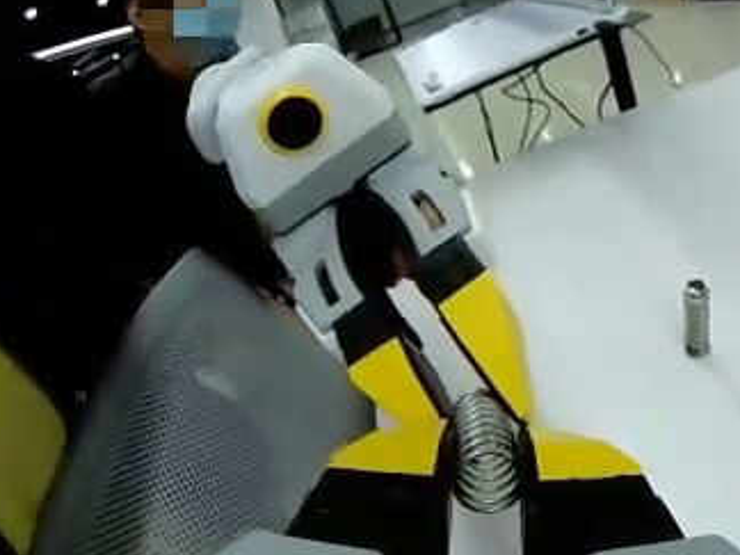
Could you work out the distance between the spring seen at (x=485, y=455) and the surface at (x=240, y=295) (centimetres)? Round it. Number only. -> 27
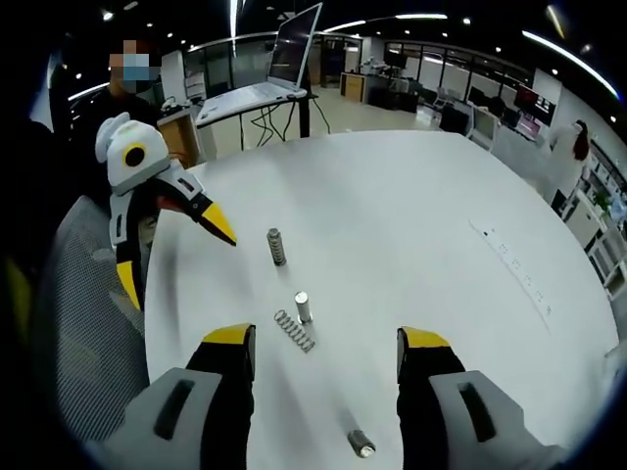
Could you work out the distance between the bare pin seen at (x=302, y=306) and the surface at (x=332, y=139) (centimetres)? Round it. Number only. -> 51
